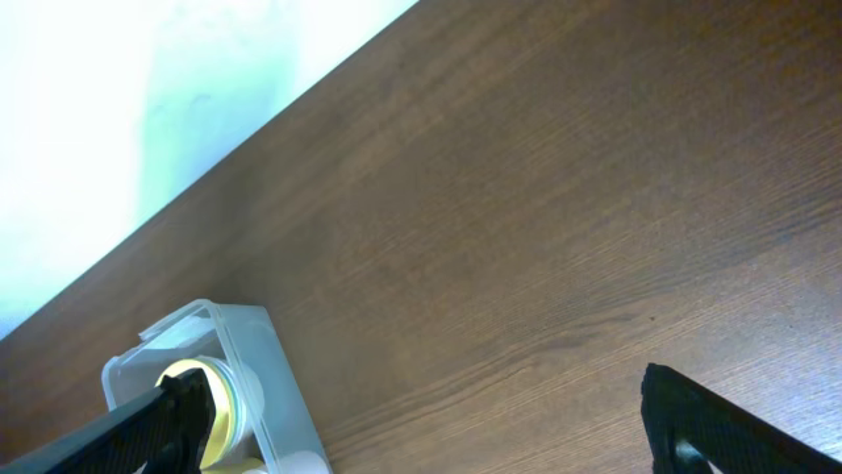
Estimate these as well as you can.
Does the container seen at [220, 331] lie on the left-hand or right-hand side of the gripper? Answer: left
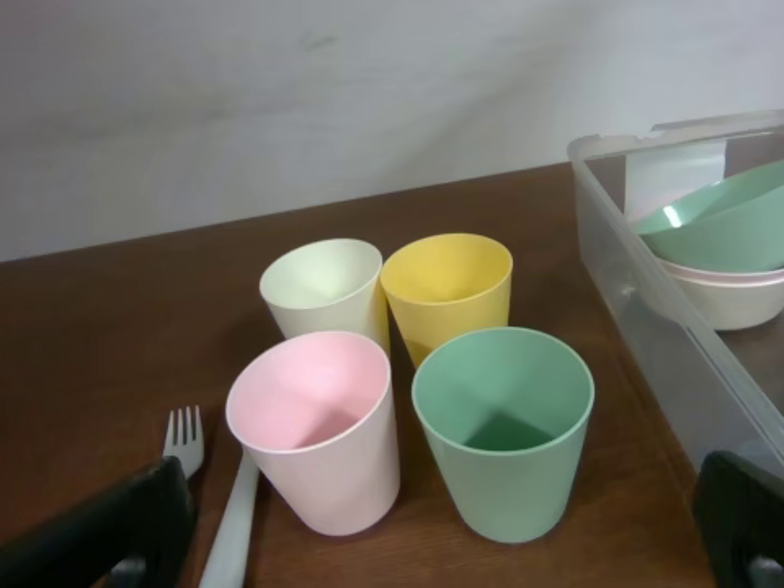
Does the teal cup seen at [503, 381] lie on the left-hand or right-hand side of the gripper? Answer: right
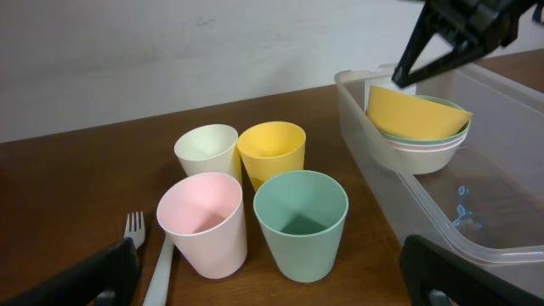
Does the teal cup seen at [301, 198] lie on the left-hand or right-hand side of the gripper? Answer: right
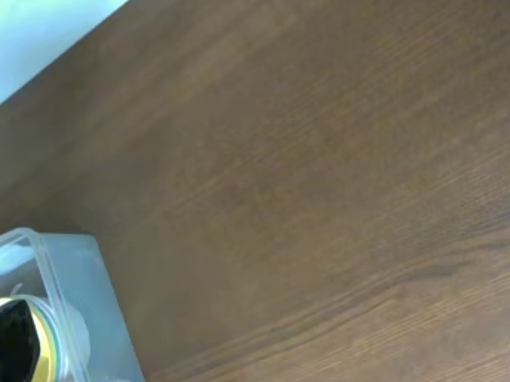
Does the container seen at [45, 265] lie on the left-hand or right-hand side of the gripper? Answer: left
